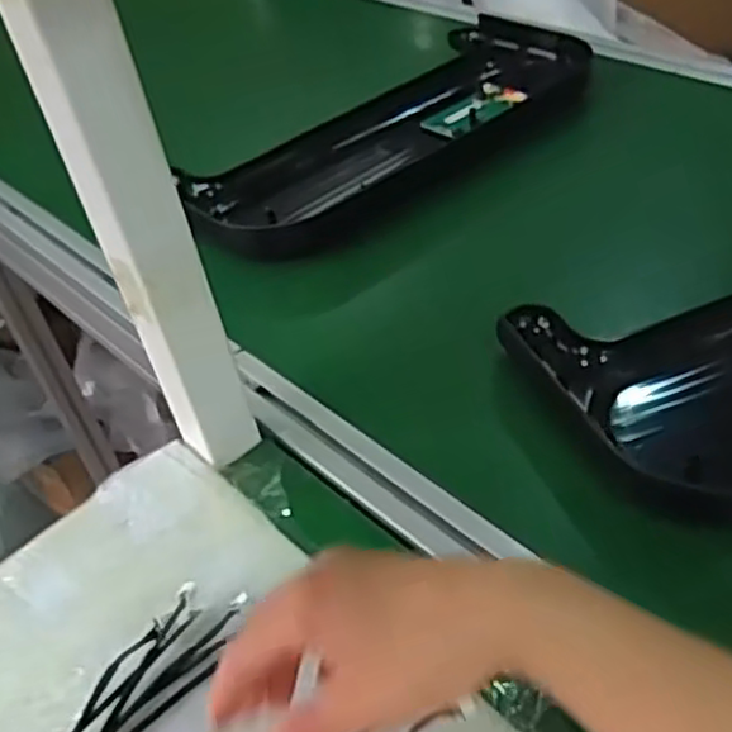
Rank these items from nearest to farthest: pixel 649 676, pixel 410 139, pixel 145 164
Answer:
pixel 649 676
pixel 145 164
pixel 410 139

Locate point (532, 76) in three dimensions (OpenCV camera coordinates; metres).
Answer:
(0.187, -0.325, 0.941)

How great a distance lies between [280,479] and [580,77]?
59.9cm

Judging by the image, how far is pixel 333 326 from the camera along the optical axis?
0.80m

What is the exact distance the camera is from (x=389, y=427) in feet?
2.69

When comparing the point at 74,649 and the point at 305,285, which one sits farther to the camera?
the point at 305,285

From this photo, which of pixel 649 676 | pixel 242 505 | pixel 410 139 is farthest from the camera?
pixel 410 139

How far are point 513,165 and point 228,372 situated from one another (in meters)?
0.45

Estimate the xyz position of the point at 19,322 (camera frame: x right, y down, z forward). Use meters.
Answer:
(-0.485, -0.061, 1.209)

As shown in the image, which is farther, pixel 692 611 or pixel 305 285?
pixel 305 285

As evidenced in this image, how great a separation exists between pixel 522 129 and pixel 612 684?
686 millimetres

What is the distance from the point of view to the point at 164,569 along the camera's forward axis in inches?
20.26

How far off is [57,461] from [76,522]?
0.98 metres

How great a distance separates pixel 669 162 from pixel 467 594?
645mm

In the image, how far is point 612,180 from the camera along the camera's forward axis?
2.723ft

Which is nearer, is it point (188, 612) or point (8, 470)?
point (188, 612)

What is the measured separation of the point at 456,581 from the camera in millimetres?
305

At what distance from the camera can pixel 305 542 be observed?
51.5cm

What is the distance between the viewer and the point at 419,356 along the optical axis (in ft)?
2.72

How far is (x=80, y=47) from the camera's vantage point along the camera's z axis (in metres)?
0.40

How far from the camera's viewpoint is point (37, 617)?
1.635 feet

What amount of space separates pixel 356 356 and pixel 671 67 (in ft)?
1.54

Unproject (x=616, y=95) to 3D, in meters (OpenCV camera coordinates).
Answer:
(0.265, -0.286, 0.882)
